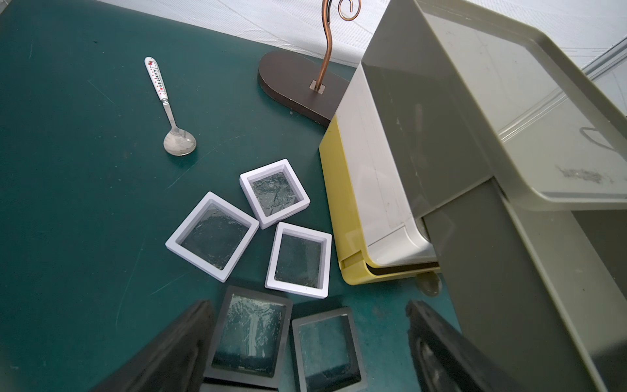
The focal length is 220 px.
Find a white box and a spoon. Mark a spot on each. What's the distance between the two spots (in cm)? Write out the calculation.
White box: pixel (212, 200), depth ≈ 25.4 cm
Spoon: pixel (179, 142), depth ≈ 27.3 cm
Difference in the image plane ≈ 8.3 cm
Depth difference = 27.3 − 25.4 = 1.9 cm
Distance = √(difference in the image plane² + depth difference²) = √(8.3² + 1.9²) = 8.5 cm
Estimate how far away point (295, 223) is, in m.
0.28
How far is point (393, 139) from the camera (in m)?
0.19
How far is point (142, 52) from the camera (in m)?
0.34
